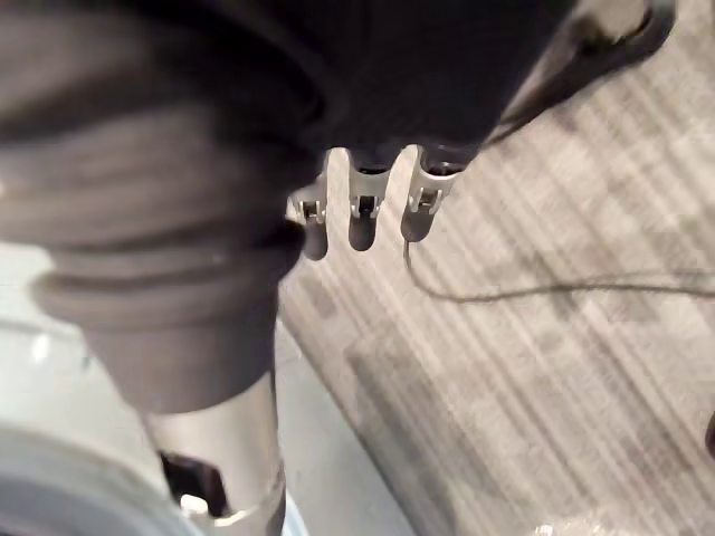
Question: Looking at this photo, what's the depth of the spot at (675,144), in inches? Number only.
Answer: 13.0

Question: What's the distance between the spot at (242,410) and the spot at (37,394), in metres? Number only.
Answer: 0.244

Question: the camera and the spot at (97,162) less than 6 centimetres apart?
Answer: yes

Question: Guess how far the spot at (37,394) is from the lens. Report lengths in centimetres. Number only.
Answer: 21.6

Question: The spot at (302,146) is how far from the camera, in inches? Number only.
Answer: 2.2

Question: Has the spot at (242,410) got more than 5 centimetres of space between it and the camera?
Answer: yes

